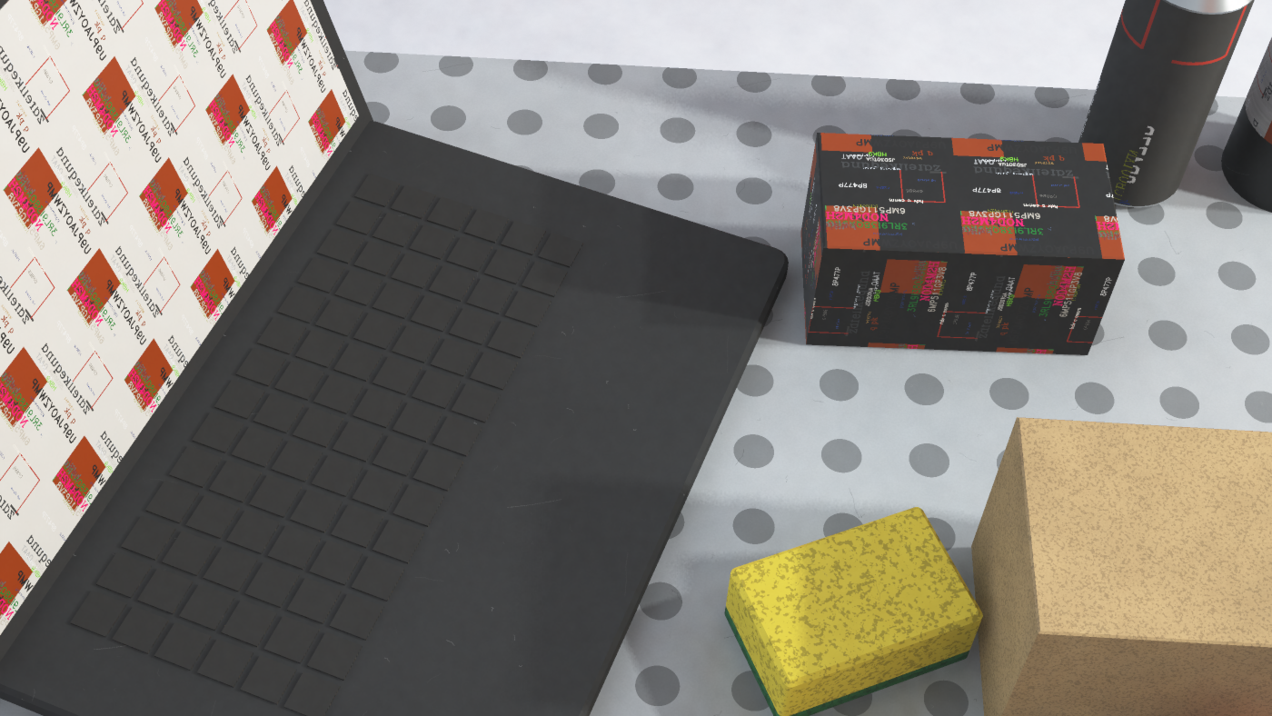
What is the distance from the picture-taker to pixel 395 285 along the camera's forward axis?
0.82 meters

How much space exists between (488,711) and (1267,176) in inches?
18.12

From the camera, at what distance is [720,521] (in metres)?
0.76

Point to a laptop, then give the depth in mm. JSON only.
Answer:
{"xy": [324, 384], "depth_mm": 784}

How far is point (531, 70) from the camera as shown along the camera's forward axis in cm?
92.4

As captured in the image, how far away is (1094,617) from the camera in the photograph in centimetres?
63.1

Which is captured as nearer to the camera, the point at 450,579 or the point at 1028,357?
the point at 450,579

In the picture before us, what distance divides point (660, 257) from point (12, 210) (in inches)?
11.62

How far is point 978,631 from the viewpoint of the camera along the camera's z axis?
73.2 cm

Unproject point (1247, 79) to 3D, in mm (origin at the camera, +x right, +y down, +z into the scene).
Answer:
(671, -305, 1964)

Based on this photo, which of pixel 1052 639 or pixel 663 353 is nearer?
pixel 1052 639

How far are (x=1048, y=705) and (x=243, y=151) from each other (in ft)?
1.36

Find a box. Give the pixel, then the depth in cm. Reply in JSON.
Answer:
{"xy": [958, 243], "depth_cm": 77.0}

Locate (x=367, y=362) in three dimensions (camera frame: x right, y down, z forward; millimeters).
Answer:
(-119, 2, 792)

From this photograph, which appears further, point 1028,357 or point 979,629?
point 1028,357

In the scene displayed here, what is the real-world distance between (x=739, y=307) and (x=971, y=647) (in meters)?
0.19

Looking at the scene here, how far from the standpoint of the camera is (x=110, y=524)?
73.9 centimetres

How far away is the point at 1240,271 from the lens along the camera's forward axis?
85.8 cm

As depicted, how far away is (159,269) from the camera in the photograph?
2.468 ft
